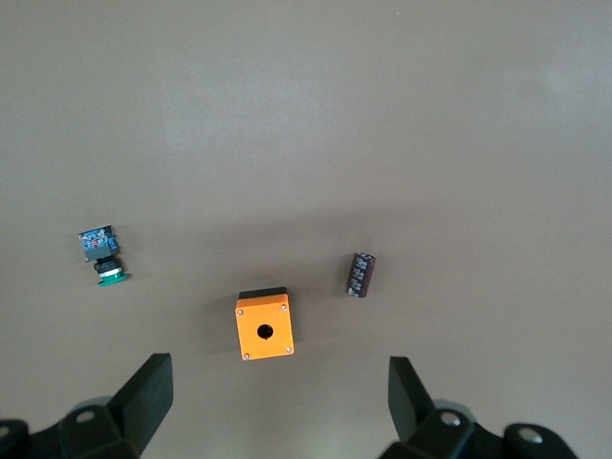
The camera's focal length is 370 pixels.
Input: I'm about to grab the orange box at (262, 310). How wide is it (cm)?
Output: That'd be about 7.1 cm.
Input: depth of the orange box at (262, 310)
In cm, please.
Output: The orange box at (262, 310) sits about 49.7 cm away.
